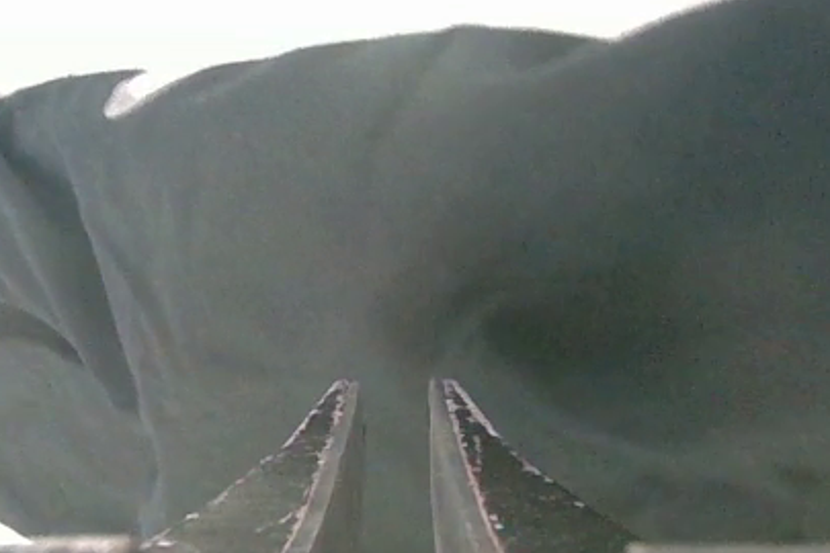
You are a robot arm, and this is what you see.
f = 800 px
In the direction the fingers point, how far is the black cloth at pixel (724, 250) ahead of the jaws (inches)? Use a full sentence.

The approach depth from the fingertips to the black cloth at pixel (724, 250) is about 0.3 inches.

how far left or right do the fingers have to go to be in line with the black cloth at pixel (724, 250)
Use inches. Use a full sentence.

To line the gripper up with the black cloth at pixel (724, 250), it needs to move 2.1 inches right.

